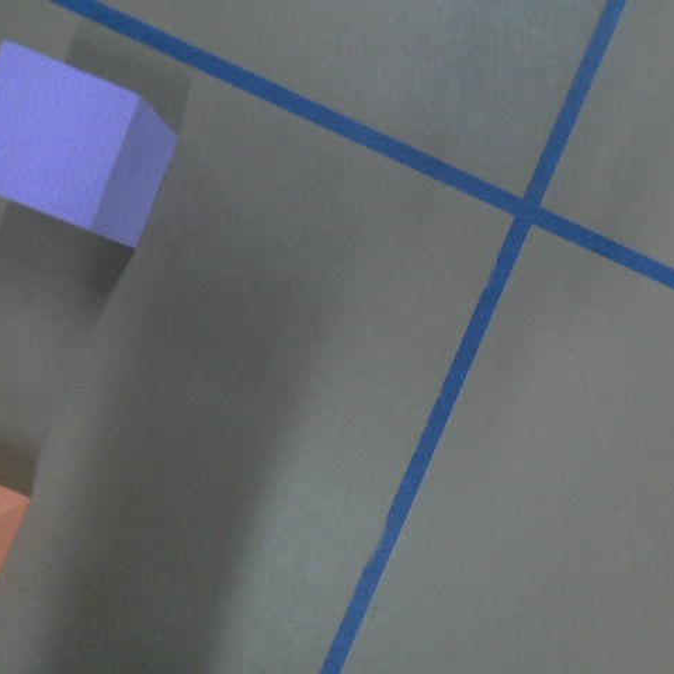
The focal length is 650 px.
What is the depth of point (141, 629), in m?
0.336
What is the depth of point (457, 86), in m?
0.348
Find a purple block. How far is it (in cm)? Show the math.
Position in the image: (66, 143)
Edge pixels: (43, 211), (95, 77)
Apparent span = sqrt((95 - 43)^2 + (211 - 77)^2) = 144 px
Actual span ≈ 6.1 cm
Depth = focal length * actual span / apparent span = 650 * 6.1 / 144 = 27.5 cm
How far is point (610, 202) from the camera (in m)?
0.357
